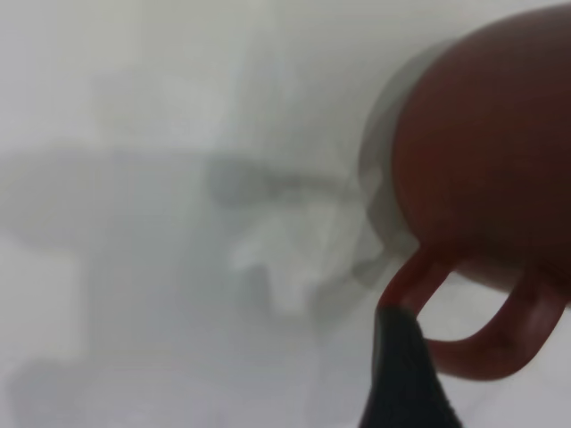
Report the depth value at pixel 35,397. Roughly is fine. It's about 0.19 m away.
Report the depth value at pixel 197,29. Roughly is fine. It's about 0.19 m away.
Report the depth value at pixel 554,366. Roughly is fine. It's about 0.25 m away.
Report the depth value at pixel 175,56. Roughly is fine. It's about 0.19 m away.
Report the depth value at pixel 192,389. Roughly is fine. It's about 0.21 m away.
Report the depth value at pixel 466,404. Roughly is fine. It's about 0.24 m away.
